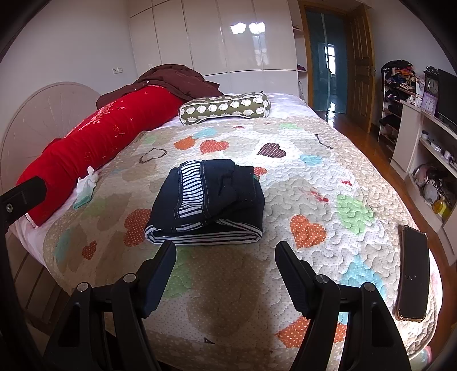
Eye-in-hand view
(1) How wide must the gripper open to fit around the pants at [207, 204]?
Solution: 18 cm, roughly.
(2) What's the z-distance of the quilt at [328, 183] from the camera?
Solution: It's 30 cm away.
